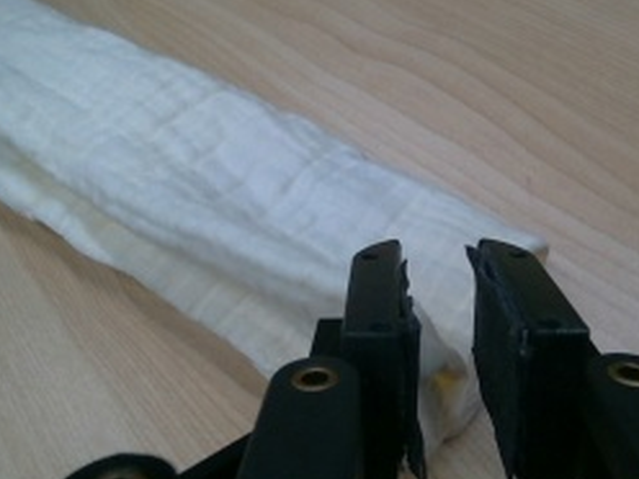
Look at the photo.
<question>depth of the spot at pixel (132, 101)
I need it in cm. Digits only.</question>
<answer>20.3</answer>
<question>How much distance separates the camera from the spot at pixel (529, 181), in cm? Digits only.</question>
<answer>17.9</answer>
<question>From the camera, how far is the spot at pixel (127, 225), in cm? Digits only.</question>
<answer>18.5</answer>
<question>Can you tell how far the spot at pixel (544, 99) is from the camera, in cm? Digits only.</question>
<answer>19.8</answer>
<question>How far do you reckon the spot at pixel (57, 439) is from the spot at pixel (127, 225), in cm? Digits only.</question>
<answer>6.4</answer>
<question>how far is the spot at pixel (581, 225) from the spot at pixel (392, 148) in real life
I need it in cm. Digits only.</question>
<answer>7.0</answer>
